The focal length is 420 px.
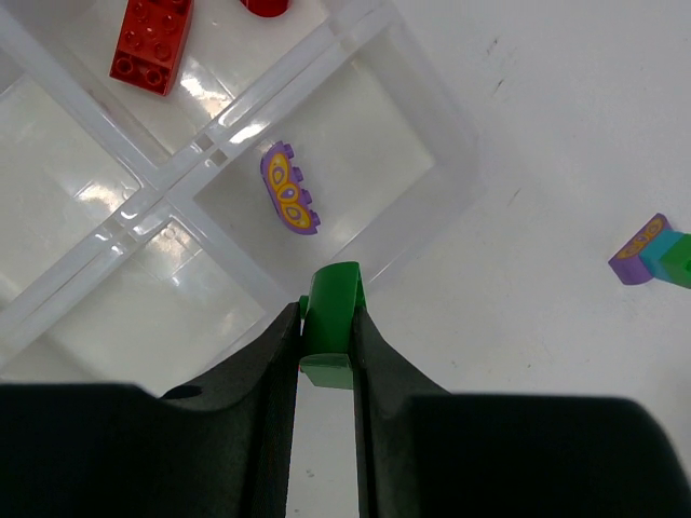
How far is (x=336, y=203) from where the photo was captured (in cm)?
31.4

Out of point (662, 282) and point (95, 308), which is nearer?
point (95, 308)

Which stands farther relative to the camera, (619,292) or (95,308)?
(619,292)

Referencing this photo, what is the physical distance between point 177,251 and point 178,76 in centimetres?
11.8

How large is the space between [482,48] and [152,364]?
1.119ft

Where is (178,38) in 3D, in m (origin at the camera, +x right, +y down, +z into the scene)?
(-0.098, -0.132, 0.248)

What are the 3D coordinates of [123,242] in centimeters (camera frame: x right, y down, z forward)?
(-11.5, -1.0, 22.0)

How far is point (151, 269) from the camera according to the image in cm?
30.1

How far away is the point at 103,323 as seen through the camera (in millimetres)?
303

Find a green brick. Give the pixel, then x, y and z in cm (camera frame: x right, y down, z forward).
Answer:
(329, 318), at (-0.4, 1.7, 12.8)

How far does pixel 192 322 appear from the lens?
0.32m

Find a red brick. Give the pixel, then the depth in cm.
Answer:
[153,41], 24.5 cm

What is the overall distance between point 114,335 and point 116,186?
0.11 meters

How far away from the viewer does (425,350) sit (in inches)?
14.34

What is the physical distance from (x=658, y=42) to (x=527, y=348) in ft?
0.90

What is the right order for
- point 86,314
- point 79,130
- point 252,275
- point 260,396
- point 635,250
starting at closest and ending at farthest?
point 260,396 < point 252,275 < point 79,130 < point 86,314 < point 635,250

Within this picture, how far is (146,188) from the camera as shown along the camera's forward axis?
0.699 feet

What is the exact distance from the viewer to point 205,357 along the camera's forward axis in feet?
1.07

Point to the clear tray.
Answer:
(374, 123)

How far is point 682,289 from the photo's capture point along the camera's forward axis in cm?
40.6
